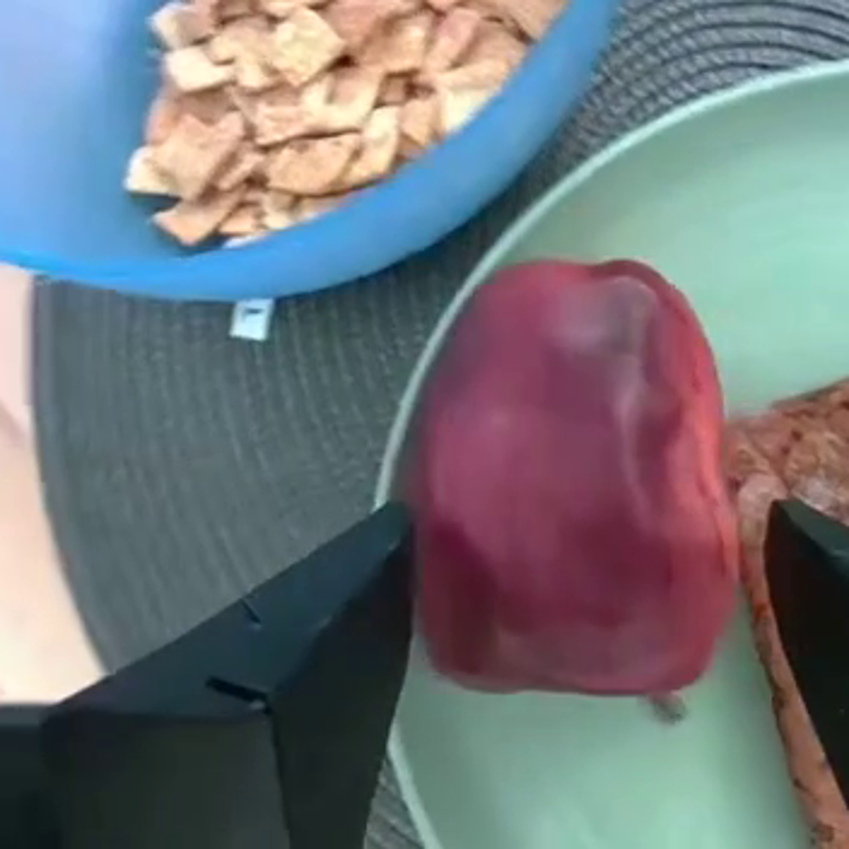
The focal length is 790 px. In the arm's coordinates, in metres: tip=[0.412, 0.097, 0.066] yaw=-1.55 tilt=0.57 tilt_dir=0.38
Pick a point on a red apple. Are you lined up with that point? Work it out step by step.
Red apple: at (565, 502)
Spot straight below the gripper: (616, 552)
Error right in the image ≈ -0.008 m
Error up in the image ≈ 0.007 m
Image right, in the arm's axes = (cos(yaw), sin(yaw)) = (cos(-1.55), sin(-1.55)) = (0.021, -1.000)
Image up, in the arm's axes = (-sin(yaw), cos(yaw)) = (1.000, 0.021)
Move = error right * image right + error up * image up = -0.008 * (0.021, -1.000) + 0.007 * (1.000, 0.021) = (0.007, 0.008) m
New position = tip + move = (0.412, 0.097) + (0.007, 0.008) = (0.419, 0.105) m
Length of the move = sqrt(0.007^2 + 0.008^2) = 0.011 m
Lined up (within 0.02 m)? 0.011 < 0.02, so yes
